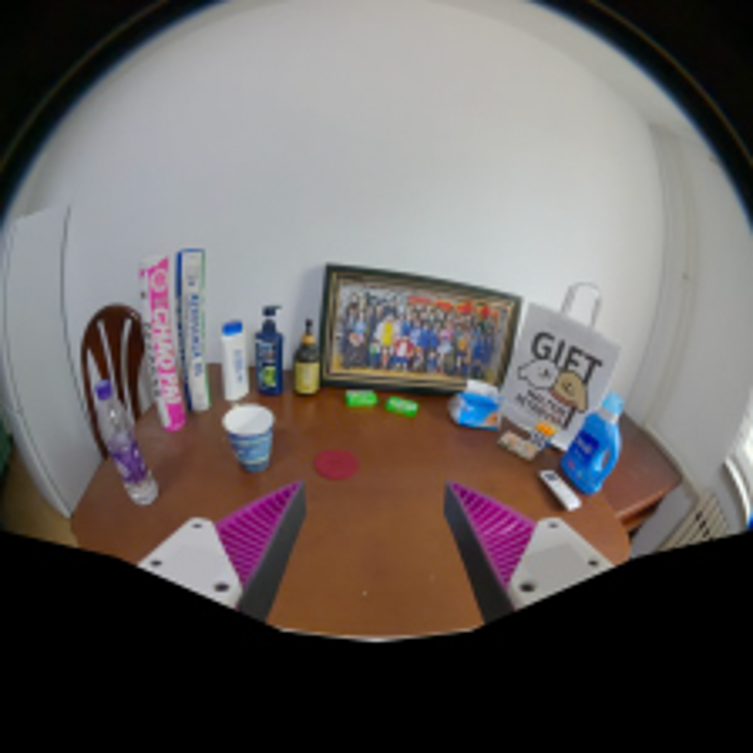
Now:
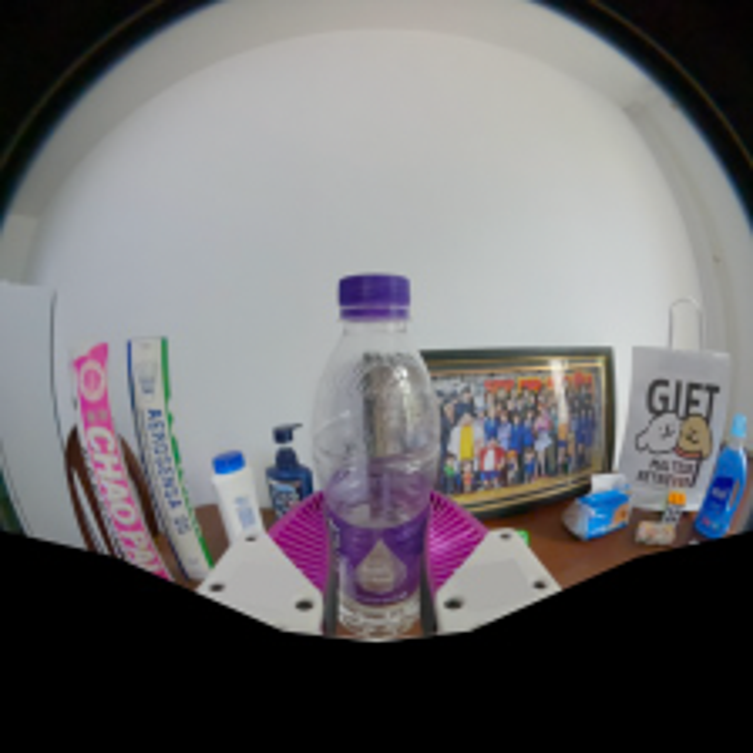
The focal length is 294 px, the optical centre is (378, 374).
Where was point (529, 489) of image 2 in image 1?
[430, 378]
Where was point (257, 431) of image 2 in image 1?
[247, 308]
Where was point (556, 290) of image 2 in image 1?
[487, 243]
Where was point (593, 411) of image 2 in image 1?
[493, 339]
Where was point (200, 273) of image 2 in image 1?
[217, 194]
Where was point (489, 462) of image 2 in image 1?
[401, 350]
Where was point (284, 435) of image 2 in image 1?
[269, 311]
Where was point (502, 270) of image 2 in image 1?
[444, 220]
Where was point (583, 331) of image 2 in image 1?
[504, 278]
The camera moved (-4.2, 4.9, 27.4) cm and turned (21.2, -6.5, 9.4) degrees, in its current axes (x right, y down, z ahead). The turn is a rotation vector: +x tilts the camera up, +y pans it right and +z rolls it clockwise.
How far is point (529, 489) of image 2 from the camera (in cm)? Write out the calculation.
Same point in image 1: (430, 378)
Lens distortion: too large to triangulate
Depth ≈ 52.9 cm
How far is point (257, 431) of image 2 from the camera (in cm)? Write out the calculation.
Same point in image 1: (247, 308)
Lens distortion: too large to triangulate
Depth ≈ 58.1 cm
